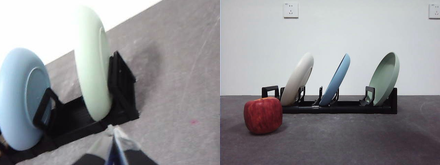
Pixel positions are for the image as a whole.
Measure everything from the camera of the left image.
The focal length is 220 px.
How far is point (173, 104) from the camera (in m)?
0.357
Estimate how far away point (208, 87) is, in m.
0.343
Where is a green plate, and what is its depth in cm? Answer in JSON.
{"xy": [94, 61], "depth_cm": 30.3}
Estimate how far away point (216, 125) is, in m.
0.290
